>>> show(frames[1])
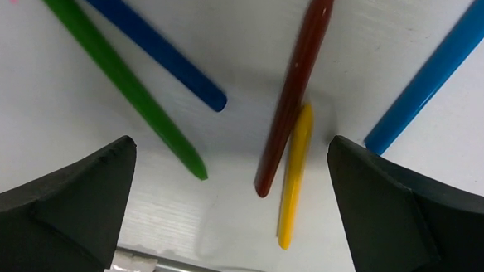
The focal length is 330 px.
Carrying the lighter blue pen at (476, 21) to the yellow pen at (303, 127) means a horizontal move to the left in the frame.
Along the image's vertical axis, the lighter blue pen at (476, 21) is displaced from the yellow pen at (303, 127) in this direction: up.
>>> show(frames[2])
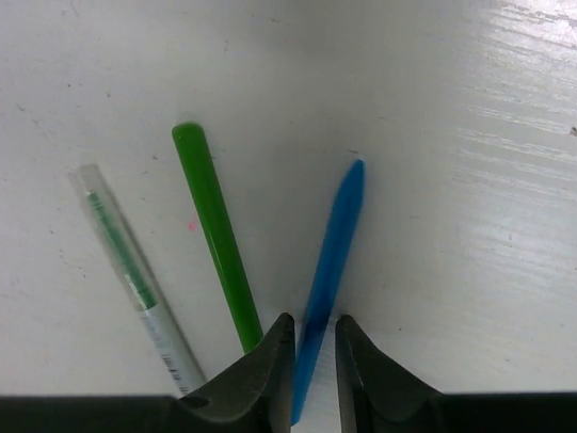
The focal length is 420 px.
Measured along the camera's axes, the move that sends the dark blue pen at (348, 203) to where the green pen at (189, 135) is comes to 4.6 centimetres to the left, 1.9 centimetres up and 0.2 centimetres back.
